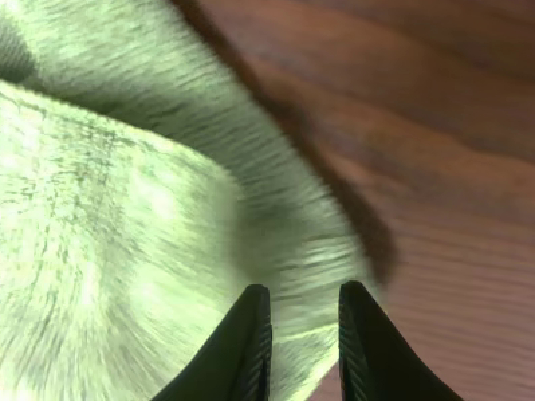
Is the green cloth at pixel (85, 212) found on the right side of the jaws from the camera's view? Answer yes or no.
no
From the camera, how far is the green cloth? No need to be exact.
about 15 cm
